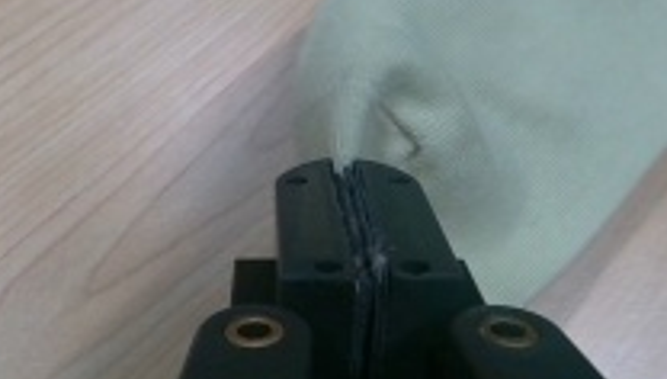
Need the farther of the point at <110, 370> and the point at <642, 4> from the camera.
the point at <642, 4>
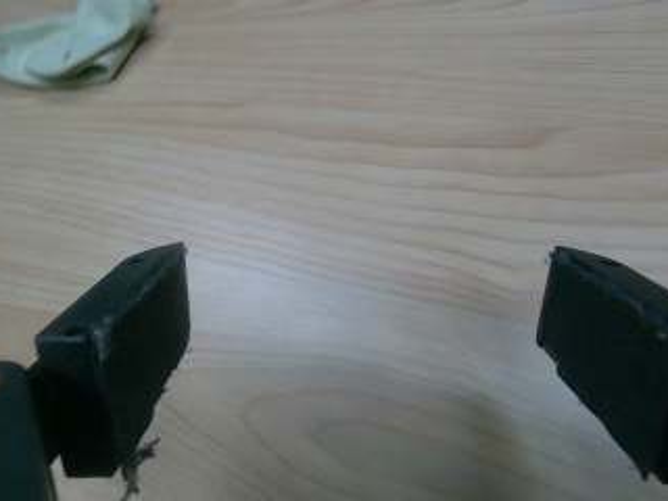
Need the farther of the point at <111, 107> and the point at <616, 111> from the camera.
the point at <111, 107>
